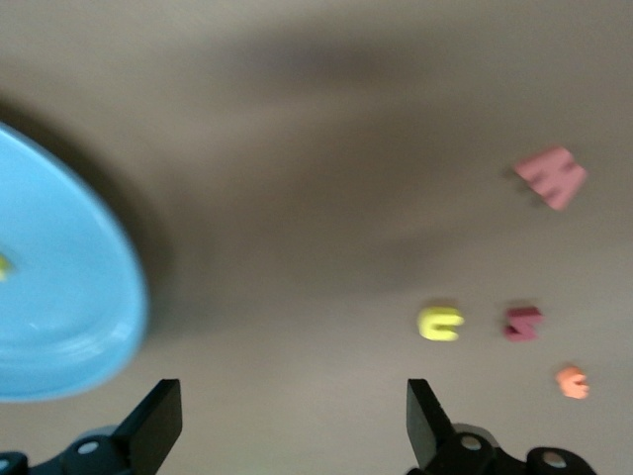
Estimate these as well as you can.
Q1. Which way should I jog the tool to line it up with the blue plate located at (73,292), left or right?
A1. left

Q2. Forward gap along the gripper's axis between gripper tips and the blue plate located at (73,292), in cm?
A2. around 6 cm

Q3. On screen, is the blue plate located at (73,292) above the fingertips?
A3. yes

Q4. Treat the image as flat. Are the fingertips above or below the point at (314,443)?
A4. above

